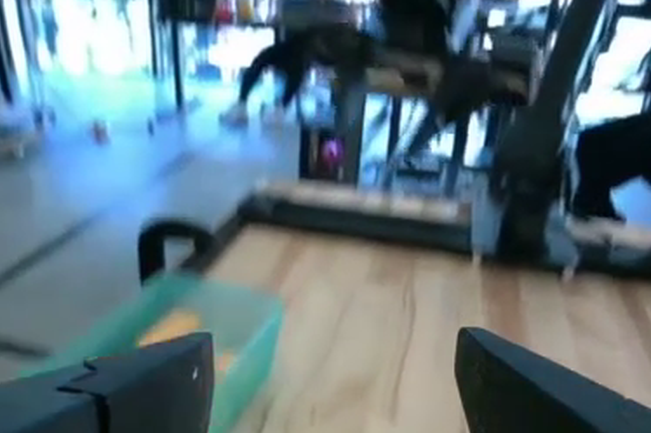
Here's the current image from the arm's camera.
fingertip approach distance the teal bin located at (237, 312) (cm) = 36
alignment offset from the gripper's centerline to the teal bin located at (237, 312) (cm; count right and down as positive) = [-5, 16]
